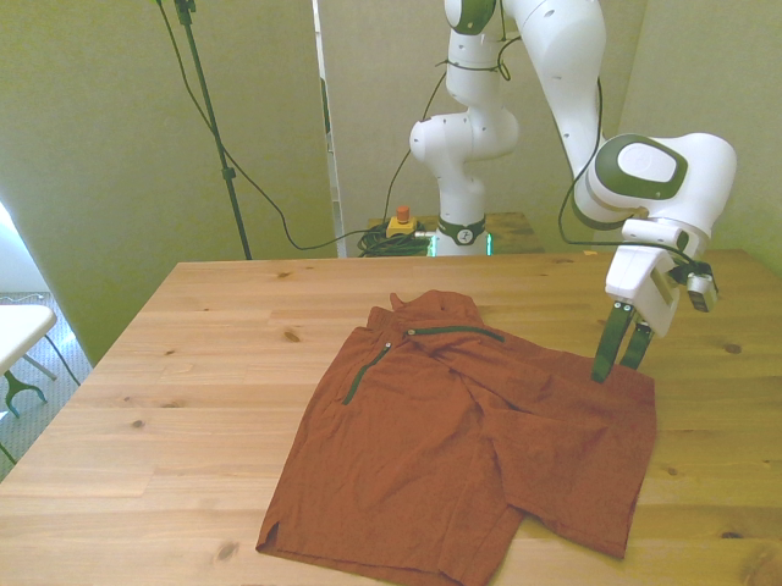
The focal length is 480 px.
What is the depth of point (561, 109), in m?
0.742
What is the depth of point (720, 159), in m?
0.602
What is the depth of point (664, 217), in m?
0.608
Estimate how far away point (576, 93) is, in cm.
72.4
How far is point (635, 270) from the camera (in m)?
0.553
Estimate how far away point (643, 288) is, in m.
0.566
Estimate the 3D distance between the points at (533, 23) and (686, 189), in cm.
31.4
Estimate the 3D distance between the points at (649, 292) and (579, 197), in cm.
19.4
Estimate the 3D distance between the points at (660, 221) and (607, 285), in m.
0.123
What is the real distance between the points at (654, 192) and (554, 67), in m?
0.236
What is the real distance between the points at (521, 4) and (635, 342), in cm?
51.2
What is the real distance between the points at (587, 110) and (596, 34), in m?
0.111
